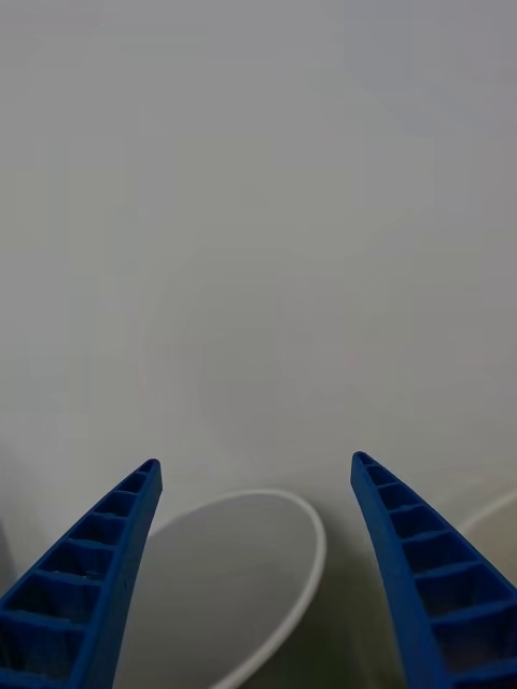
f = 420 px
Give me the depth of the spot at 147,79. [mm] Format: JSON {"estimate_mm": 310}
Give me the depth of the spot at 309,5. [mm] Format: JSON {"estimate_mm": 237}
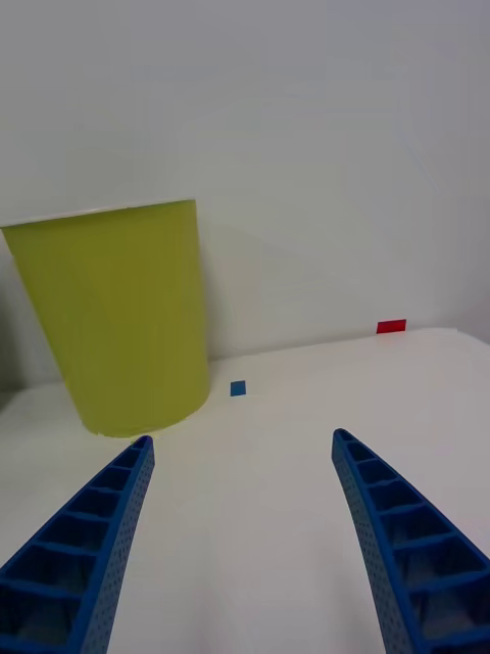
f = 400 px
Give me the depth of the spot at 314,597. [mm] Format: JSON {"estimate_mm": 231}
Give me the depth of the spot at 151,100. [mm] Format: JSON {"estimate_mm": 473}
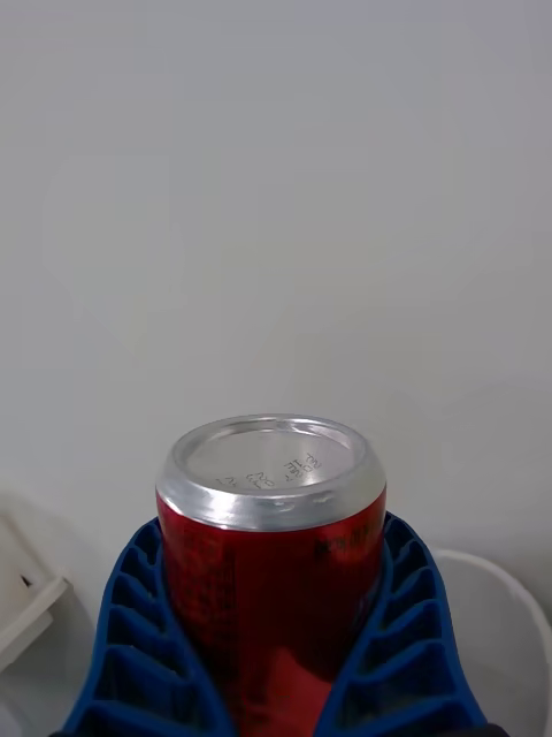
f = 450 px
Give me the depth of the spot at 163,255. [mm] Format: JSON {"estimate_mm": 352}
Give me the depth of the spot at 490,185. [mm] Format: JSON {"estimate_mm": 220}
